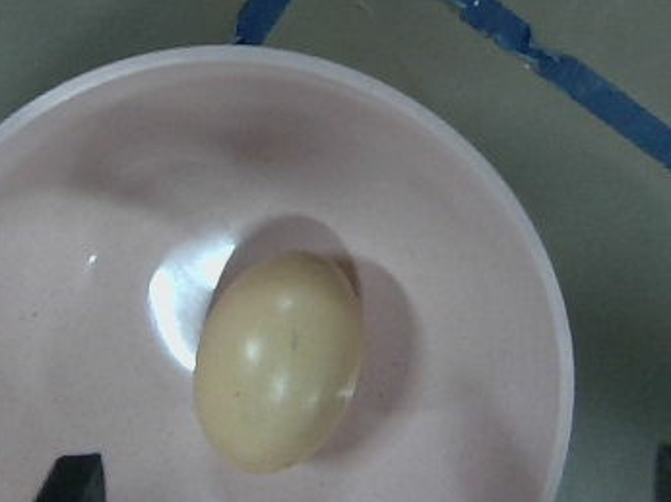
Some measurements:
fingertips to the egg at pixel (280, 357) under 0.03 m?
Nope

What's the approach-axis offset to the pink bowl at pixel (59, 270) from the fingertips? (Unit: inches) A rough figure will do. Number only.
3

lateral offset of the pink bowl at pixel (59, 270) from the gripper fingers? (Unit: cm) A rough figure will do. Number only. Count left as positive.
8

